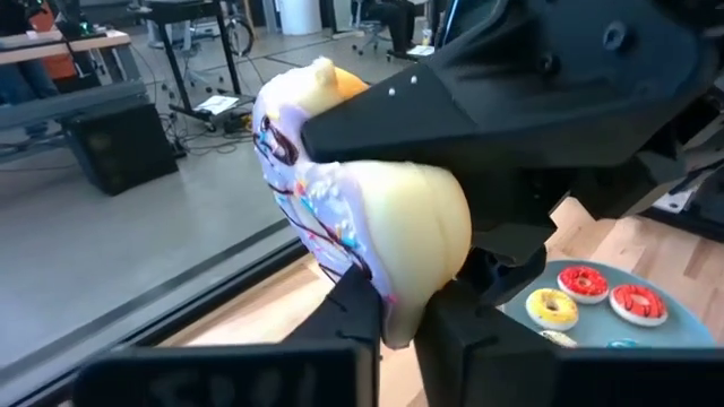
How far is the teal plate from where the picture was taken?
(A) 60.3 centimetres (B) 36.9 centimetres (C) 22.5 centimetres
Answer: B
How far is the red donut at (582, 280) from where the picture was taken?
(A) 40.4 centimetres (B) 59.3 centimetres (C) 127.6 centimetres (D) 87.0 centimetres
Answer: A
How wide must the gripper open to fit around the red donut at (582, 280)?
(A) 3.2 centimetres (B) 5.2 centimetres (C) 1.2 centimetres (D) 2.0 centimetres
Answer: B
